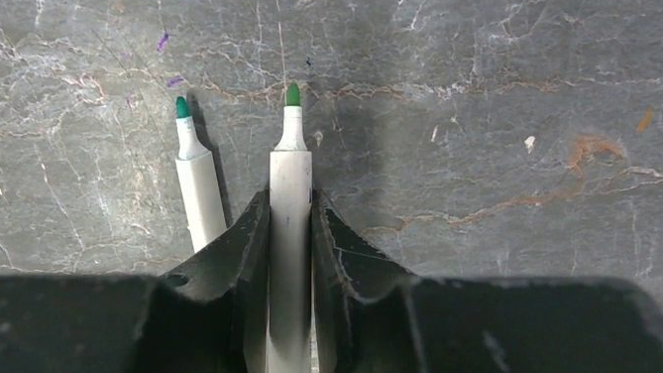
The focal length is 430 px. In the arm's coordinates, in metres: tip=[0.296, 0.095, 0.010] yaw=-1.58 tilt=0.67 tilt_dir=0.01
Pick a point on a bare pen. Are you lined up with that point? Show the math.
Bare pen: pixel (290, 159)
Where the gripper would land if it went straight down: (291, 198)
Gap right in the picture ≈ 0.001 m
Gap up in the picture ≈ 0.018 m
Picture right, in the arm's axes = (cos(yaw), sin(yaw)) = (cos(-1.58), sin(-1.58)) = (-0.009, -1.000)
Picture up, in the arm's axes = (-sin(yaw), cos(yaw)) = (1.000, -0.009)
Move = gap right × picture right + gap up × picture up = 0.001 × (-0.009, -1.000) + 0.018 × (1.000, -0.009) = (0.018, -0.001) m
New position = tip + move = (0.296, 0.095) + (0.018, -0.001) = (0.314, 0.094) m
Length of the move = √(0.018² + (-0.001)²) = 0.018 m
Lined up (within 0.02 m)? 0.018 < 0.02, so yes
